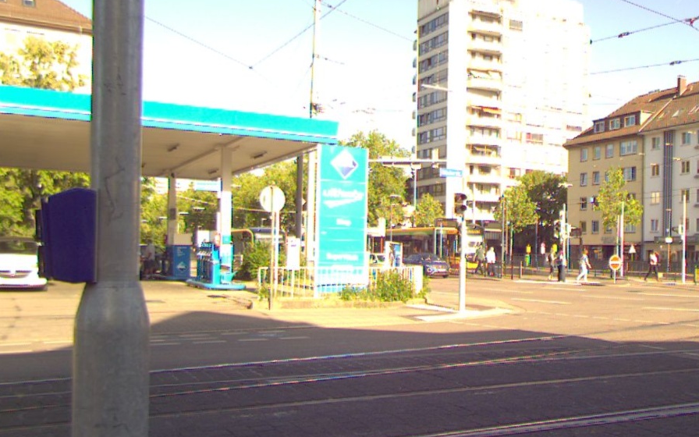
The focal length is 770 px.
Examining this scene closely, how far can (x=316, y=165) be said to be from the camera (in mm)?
19970

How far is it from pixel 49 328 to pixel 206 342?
12.7 ft

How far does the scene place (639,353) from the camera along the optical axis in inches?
384

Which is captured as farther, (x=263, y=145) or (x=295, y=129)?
(x=263, y=145)

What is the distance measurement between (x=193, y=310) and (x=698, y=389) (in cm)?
1135

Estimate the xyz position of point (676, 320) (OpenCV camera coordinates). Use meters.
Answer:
(6.41, 1.92, 14.34)

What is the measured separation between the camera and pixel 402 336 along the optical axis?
1211 cm

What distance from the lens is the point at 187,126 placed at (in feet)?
77.5

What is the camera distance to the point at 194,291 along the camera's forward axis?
2246 cm

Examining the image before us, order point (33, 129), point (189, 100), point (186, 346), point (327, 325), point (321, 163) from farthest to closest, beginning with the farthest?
point (33, 129) > point (189, 100) > point (321, 163) > point (327, 325) > point (186, 346)

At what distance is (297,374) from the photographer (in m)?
8.22

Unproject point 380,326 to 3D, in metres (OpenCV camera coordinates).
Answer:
(0.59, 1.91, 14.11)

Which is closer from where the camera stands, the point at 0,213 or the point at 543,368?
the point at 543,368

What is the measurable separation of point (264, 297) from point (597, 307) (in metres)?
8.22

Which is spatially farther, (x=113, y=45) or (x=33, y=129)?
(x=33, y=129)

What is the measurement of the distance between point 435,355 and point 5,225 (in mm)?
48155

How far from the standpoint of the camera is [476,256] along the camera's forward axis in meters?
45.6

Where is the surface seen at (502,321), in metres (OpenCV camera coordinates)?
(3.00, 1.94, 14.76)

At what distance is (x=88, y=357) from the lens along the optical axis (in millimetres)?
9905

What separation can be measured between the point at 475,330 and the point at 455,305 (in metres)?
6.02

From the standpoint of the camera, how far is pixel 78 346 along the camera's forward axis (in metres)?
11.4

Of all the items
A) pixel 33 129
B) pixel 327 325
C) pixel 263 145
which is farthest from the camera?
pixel 263 145

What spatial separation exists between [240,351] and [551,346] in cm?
420
